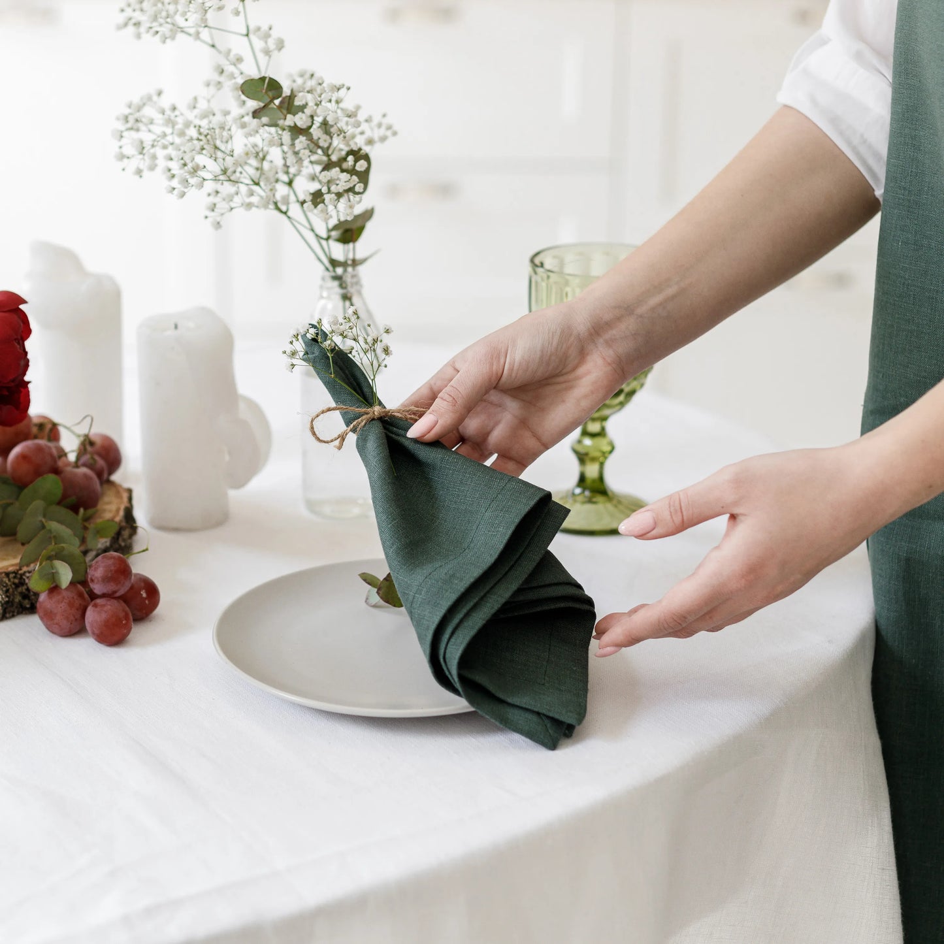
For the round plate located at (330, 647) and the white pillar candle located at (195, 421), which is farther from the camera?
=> The white pillar candle
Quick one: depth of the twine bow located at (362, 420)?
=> About 93.5 cm
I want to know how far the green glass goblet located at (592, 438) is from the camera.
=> About 111.5 cm
